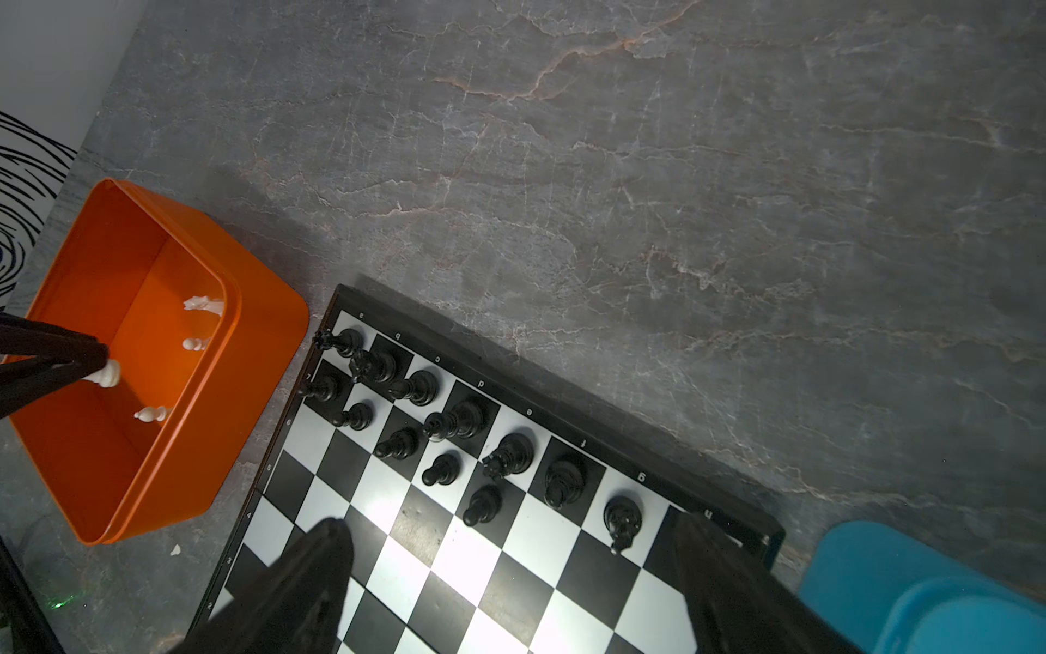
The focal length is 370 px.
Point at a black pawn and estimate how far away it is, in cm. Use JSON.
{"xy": [485, 502], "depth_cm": 19.3}
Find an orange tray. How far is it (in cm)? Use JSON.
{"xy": [154, 484], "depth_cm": 23.2}
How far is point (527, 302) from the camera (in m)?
0.23
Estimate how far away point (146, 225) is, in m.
0.31
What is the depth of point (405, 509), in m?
0.21
